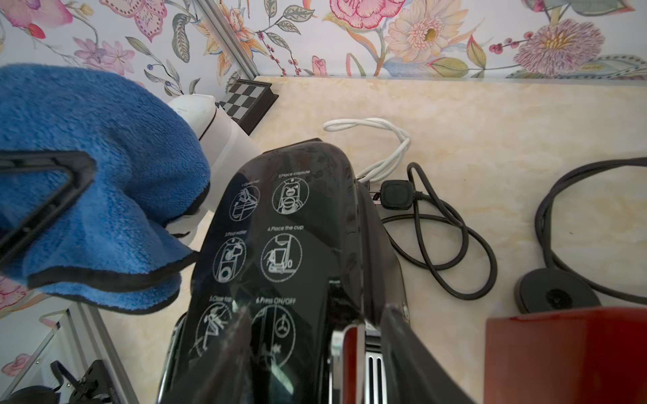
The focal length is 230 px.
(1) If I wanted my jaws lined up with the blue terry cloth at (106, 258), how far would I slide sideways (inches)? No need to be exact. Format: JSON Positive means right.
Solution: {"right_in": -5}
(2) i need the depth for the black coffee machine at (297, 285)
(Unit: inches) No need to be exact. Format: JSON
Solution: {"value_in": 4}
